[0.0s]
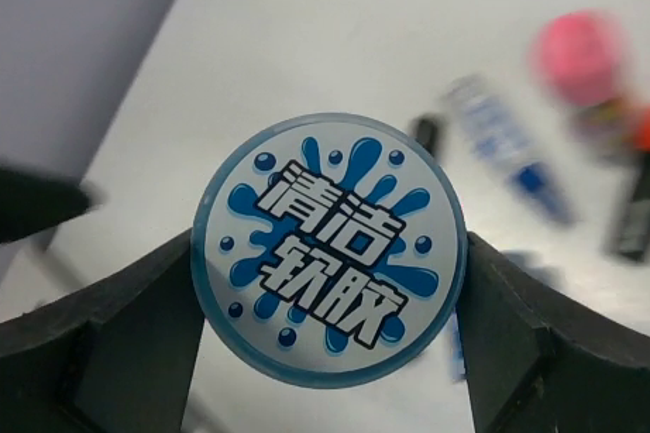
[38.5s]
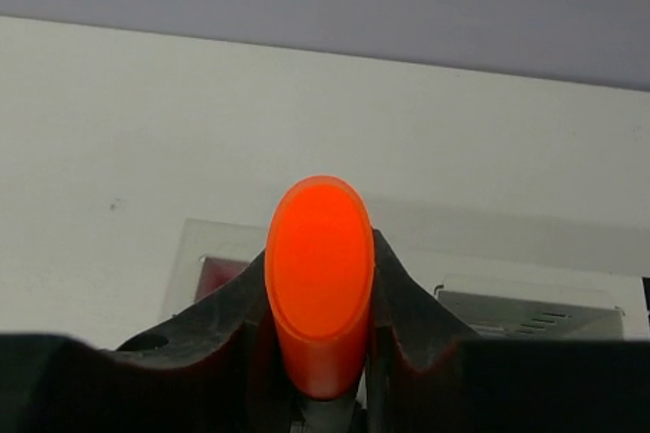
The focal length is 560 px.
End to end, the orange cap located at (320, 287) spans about 4.4 centimeters.
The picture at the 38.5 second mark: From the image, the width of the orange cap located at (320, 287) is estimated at 1.8 centimeters.
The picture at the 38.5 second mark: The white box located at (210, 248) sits 21.5 centimeters from the camera.
